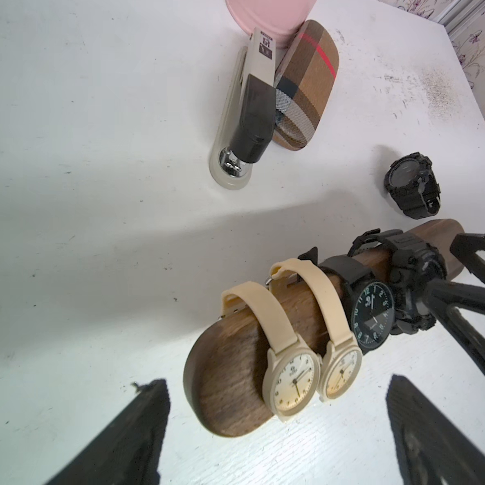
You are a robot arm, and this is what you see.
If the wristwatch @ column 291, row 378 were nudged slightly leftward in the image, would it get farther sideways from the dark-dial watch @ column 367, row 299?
yes
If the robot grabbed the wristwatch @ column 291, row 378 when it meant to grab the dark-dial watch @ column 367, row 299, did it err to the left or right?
left
